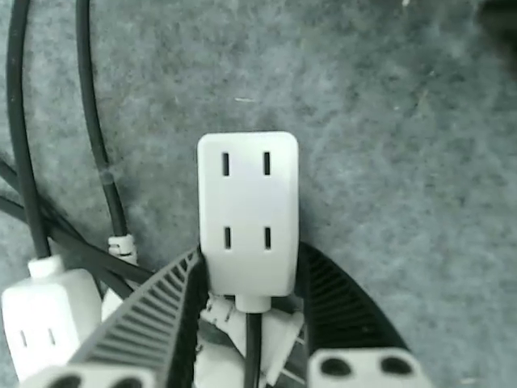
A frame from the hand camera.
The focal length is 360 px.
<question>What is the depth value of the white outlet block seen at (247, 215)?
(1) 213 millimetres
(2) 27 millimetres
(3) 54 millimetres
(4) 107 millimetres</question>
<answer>4</answer>
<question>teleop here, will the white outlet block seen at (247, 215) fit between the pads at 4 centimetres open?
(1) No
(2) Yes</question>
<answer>2</answer>
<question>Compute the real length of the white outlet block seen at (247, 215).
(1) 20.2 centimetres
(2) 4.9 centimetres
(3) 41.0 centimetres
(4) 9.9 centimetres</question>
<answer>2</answer>
